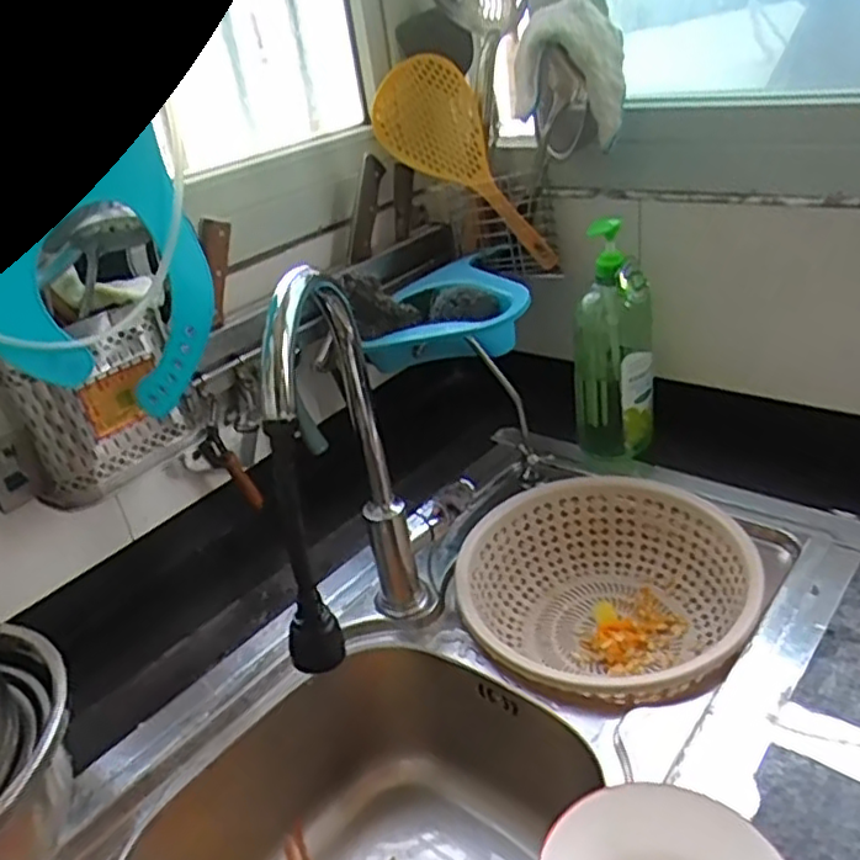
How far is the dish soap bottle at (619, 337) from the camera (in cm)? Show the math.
Edges: (615, 217), (613, 458)
Physical size ≈ 29.5 cm
Size in the image = √((615 − 613)² + (458 − 217)²) = 241 px
Focal length ≈ 760 px
Depth = focal length × physical size ÷ size in the image = 760 × 29.5 ÷ 241 = 93.0 cm
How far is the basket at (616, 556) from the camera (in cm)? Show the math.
Edges: (453, 585), (764, 585)
Physical size ≈ 32.9 cm
Size in the image = 764 − 453 = 311 px
Depth = focal length × physical size ÷ size in the image = 760 × 32.9 ÷ 311 = 80.4 cm
